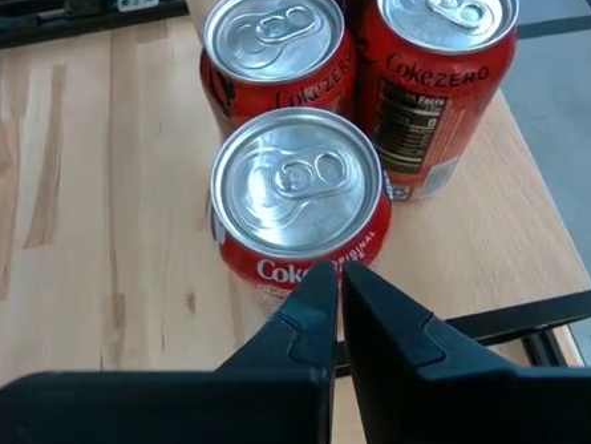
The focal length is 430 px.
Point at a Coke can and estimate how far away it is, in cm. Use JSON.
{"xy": [276, 61], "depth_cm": 15.8}
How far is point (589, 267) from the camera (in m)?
1.19
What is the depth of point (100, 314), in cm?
39.2
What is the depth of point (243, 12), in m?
0.17
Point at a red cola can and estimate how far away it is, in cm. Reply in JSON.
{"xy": [300, 194], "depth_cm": 13.7}
